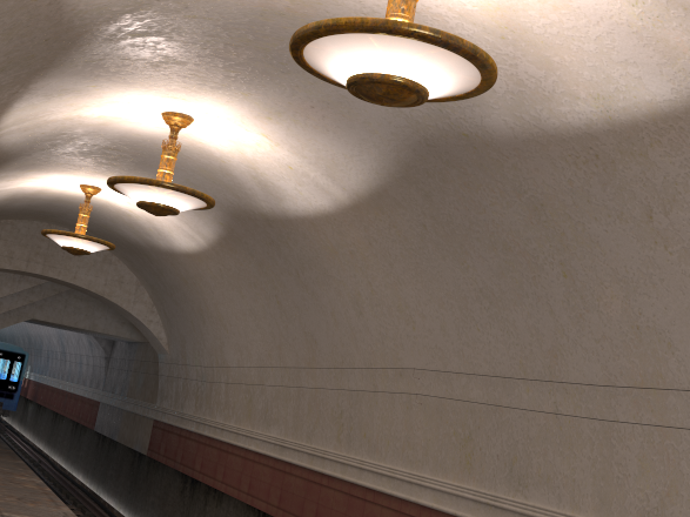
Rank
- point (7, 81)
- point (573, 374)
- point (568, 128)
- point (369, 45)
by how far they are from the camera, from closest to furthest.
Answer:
point (369, 45)
point (568, 128)
point (7, 81)
point (573, 374)

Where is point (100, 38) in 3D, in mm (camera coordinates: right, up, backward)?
(-1643, 1480, -6842)

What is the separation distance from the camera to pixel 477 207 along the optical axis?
313 inches

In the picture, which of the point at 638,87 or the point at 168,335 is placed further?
the point at 168,335

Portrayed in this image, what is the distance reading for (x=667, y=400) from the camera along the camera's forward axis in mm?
6856

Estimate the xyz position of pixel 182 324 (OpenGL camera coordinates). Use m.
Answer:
(-2.75, -1.12, -17.64)

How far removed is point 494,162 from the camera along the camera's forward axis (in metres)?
7.37

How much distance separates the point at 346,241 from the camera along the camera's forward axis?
1033cm

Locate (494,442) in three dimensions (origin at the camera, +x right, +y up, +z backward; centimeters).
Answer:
(121, -150, -877)

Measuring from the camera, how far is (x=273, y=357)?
541 inches

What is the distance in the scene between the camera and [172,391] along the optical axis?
1878 cm

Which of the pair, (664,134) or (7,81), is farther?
(7,81)

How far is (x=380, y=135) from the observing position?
8150mm

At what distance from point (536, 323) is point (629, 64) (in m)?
2.83

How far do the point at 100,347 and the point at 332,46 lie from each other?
21469 millimetres

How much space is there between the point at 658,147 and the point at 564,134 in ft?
2.26

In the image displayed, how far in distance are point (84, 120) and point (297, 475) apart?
17.0ft

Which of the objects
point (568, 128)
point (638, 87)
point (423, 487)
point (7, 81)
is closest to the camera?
point (638, 87)

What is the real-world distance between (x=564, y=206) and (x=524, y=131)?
62cm

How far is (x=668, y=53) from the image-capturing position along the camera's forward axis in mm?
5386

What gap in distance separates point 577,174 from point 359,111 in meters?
1.91

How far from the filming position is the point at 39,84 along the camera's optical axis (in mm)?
7730
